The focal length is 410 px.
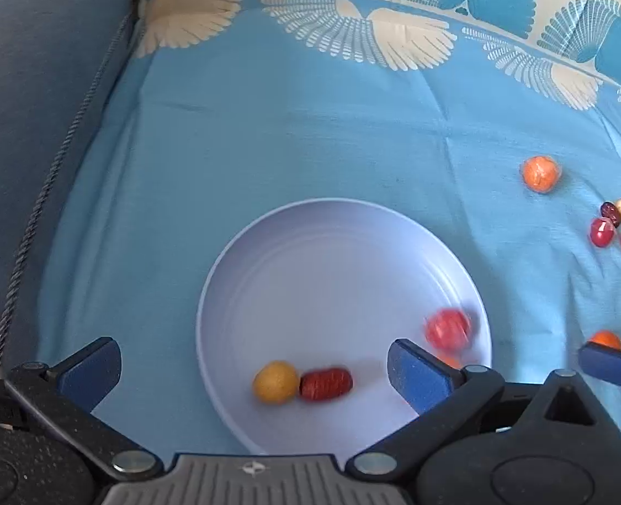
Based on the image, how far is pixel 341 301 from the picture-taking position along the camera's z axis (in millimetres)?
275

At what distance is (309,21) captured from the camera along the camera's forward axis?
453mm

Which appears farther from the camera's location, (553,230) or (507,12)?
(507,12)

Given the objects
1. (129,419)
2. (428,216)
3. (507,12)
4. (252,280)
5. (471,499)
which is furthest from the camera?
(507,12)

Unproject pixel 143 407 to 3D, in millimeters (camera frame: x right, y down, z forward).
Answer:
(-94, 90, 211)

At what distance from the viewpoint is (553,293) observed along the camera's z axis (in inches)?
12.28

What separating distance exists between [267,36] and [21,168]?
0.330 metres

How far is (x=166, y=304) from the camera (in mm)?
247

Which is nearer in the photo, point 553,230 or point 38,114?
point 38,114

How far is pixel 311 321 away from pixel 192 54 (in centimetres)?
31.5

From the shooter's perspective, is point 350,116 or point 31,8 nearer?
point 31,8

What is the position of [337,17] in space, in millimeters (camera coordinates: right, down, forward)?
(42, -296, 463)

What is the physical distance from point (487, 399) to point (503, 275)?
265 mm

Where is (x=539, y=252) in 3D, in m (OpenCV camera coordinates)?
(0.211, 0.001, 0.337)

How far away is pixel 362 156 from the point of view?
0.358 m

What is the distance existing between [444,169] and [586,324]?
0.197 m

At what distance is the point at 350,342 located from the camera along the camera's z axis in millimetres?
262

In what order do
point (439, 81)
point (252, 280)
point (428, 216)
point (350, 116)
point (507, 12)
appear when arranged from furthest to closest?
point (507, 12), point (439, 81), point (350, 116), point (428, 216), point (252, 280)

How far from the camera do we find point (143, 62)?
1.244ft

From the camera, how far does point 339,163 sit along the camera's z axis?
1.141ft

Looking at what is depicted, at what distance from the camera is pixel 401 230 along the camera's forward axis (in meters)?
0.296

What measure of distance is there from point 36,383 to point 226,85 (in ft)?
1.171

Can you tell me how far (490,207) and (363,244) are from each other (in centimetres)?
14.6
